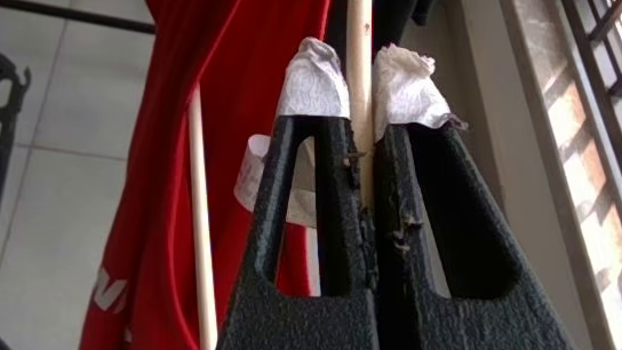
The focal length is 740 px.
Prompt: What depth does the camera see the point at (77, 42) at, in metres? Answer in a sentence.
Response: The distance from the camera to the point at (77, 42) is 1.46 m.

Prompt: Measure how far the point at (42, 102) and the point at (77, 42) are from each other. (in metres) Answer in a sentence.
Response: The real-world distance between the point at (42, 102) and the point at (77, 42) is approximately 0.17 m.

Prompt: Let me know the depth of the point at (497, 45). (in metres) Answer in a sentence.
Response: The z-distance from the camera to the point at (497, 45) is 1.49 m.

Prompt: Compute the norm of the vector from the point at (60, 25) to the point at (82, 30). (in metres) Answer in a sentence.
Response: From the point at (60, 25) to the point at (82, 30) it is 0.05 m.

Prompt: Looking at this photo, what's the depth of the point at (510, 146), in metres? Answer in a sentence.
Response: The point at (510, 146) has a depth from the camera of 1.39 m.

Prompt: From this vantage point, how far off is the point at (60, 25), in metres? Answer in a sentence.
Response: The depth of the point at (60, 25) is 1.48 m.

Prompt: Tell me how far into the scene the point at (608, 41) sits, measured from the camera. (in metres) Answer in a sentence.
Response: In this image, the depth of the point at (608, 41) is roughly 1.31 m.

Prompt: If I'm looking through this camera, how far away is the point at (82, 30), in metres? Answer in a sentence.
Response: The camera is separated from the point at (82, 30) by 1.49 m.

